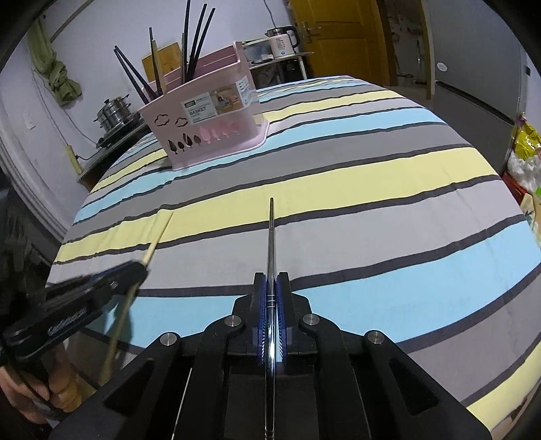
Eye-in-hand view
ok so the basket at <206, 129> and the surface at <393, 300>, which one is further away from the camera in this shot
The basket at <206, 129>.

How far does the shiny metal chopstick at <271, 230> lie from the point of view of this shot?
Around 153 mm.

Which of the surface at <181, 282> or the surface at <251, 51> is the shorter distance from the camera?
The surface at <181, 282>.

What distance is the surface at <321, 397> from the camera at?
Around 44 mm.

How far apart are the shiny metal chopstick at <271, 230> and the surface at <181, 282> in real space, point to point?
Around 80 mm.

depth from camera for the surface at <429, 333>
Around 76 mm.

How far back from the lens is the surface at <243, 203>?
Around 181 mm.

